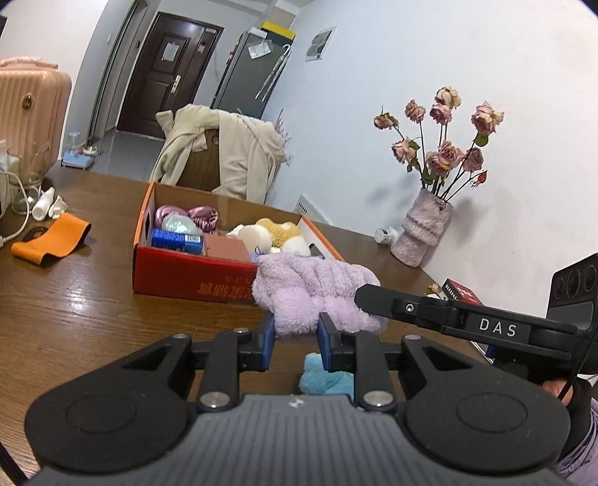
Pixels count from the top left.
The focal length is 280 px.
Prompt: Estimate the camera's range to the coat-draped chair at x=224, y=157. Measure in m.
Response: 1.108 m.

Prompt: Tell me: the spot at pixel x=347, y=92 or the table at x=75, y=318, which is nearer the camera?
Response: The table at x=75, y=318 is the nearer one.

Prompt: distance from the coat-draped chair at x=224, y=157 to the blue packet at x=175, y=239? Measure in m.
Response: Close to 0.855 m.

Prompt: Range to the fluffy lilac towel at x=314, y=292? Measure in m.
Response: 0.158 m, roughly.

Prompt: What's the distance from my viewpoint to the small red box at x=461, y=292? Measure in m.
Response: 0.651 m or so.

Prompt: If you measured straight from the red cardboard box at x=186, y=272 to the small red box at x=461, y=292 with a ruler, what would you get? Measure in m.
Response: Just about 0.668 m.

